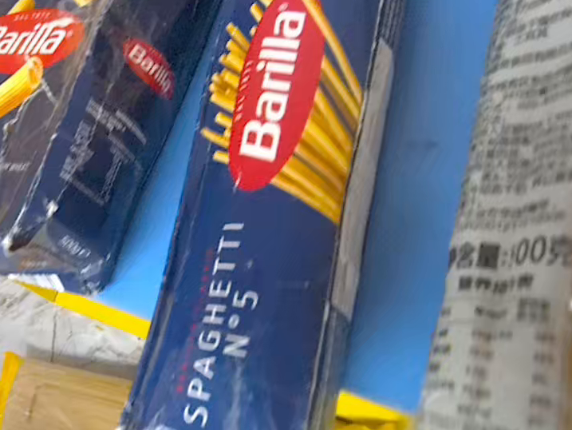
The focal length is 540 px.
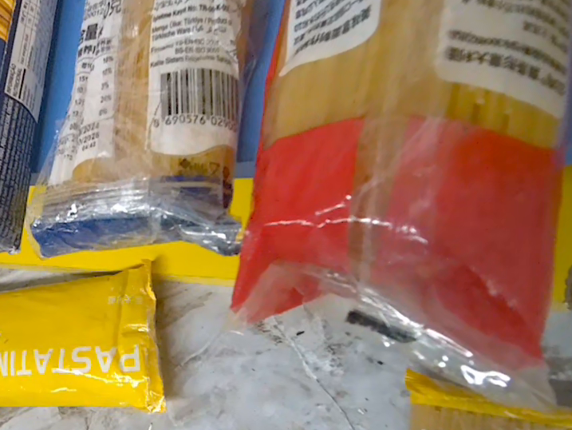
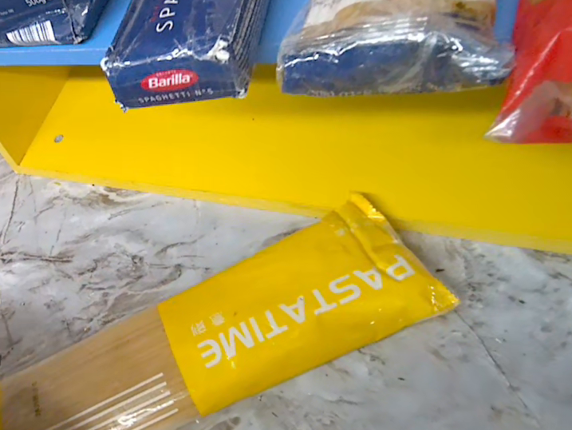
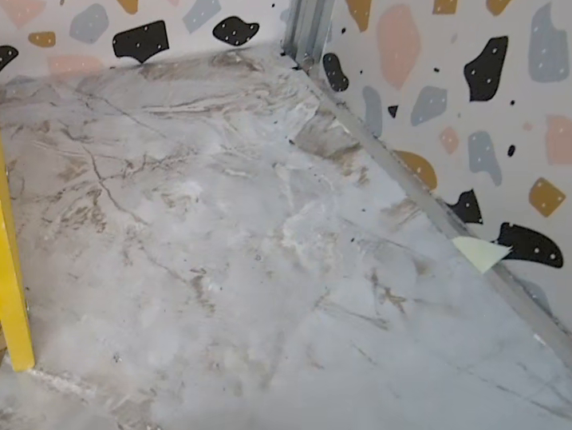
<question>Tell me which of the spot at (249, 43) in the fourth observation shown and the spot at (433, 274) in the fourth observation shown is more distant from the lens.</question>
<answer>the spot at (249, 43) in the fourth observation shown</answer>
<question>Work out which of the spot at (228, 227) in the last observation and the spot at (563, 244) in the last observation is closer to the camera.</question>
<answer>the spot at (228, 227) in the last observation</answer>
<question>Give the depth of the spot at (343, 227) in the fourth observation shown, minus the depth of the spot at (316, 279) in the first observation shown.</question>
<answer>8 inches</answer>
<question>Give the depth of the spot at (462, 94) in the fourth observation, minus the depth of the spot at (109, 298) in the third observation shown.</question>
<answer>3 inches</answer>
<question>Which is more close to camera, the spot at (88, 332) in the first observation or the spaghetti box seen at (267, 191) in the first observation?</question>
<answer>the spaghetti box seen at (267, 191) in the first observation</answer>
